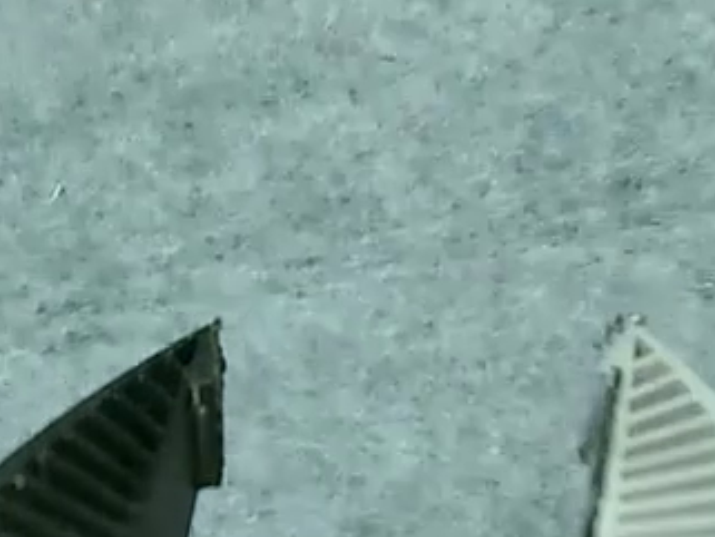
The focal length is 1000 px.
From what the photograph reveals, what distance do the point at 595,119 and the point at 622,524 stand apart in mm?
81

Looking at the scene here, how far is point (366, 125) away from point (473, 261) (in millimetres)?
28

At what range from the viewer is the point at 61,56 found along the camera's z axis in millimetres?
163

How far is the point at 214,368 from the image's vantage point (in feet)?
0.420

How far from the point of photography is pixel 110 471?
0.106 metres

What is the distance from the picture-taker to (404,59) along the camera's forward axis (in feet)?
0.529

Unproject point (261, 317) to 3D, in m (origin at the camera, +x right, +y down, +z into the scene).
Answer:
(-0.016, 0.008, 0.168)

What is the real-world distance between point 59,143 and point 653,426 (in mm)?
105

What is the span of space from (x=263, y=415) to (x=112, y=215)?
42 millimetres

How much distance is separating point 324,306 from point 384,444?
0.082 ft

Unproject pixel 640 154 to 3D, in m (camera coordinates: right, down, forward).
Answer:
(0.045, -0.018, 0.162)

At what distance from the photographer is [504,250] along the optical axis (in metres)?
0.165

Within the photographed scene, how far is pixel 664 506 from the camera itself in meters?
0.099

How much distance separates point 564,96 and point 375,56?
3.1cm

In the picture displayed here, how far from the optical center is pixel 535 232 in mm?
165

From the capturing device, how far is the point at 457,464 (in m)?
0.170

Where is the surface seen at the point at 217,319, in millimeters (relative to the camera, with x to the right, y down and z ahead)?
(-24, 9, 168)

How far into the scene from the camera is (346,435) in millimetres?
170
